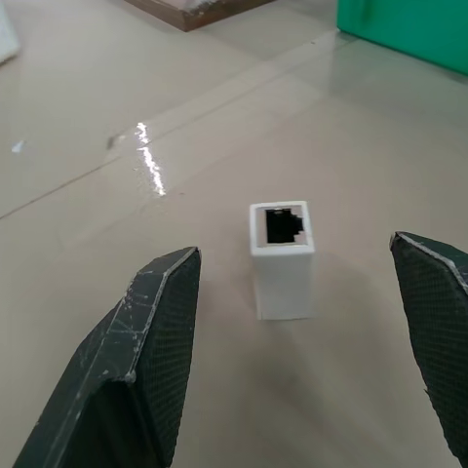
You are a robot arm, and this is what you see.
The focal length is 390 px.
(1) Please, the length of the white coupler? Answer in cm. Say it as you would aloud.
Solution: four centimetres
